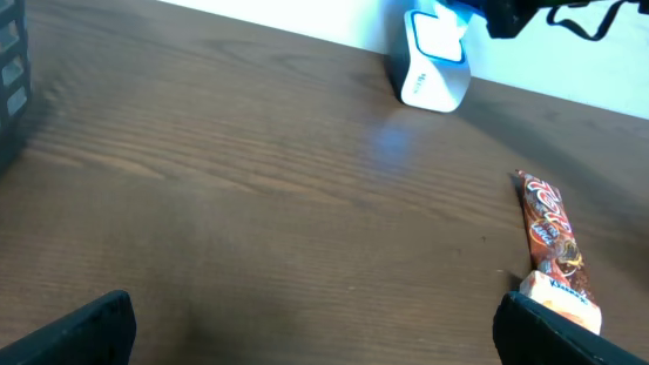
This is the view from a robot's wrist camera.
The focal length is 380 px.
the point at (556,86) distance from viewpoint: 69 centimetres
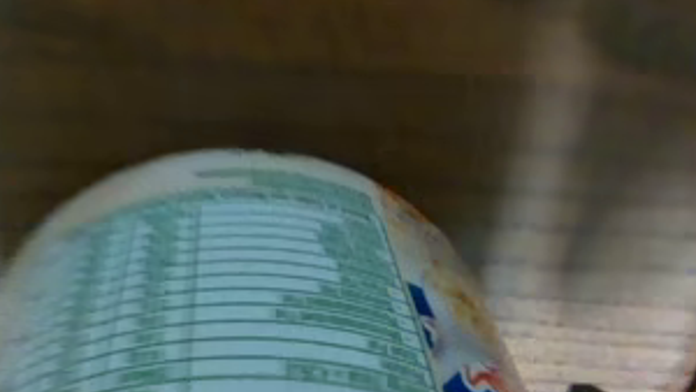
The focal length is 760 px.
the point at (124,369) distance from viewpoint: 7 centimetres
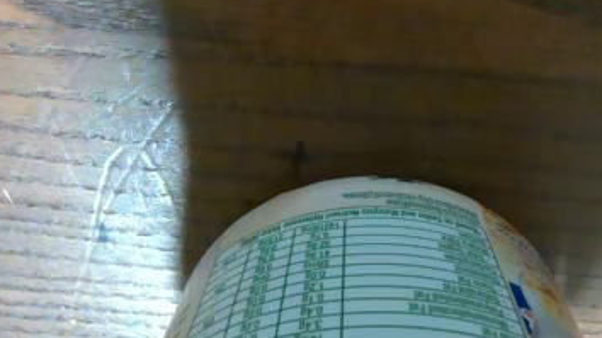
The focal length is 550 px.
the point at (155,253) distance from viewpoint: 10 centimetres
